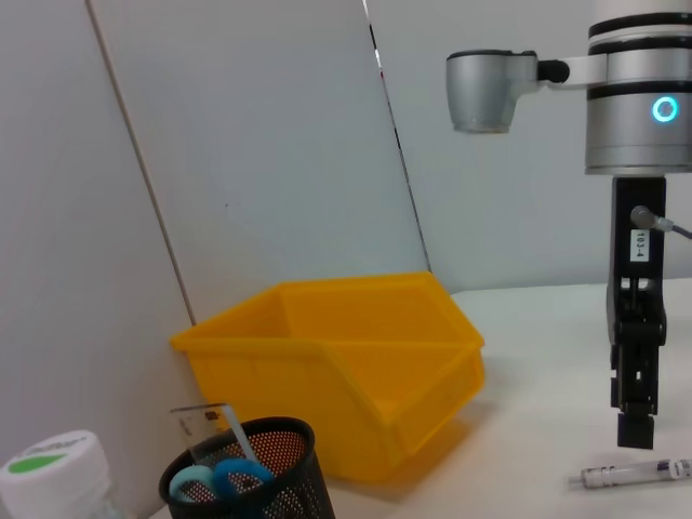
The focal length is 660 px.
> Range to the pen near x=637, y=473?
0.406 m.
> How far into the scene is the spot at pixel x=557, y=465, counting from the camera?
0.448 m.
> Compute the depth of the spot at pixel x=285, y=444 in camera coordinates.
0.383 m.
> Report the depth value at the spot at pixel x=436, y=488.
0.461 m.
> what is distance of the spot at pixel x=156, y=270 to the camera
0.565 m.
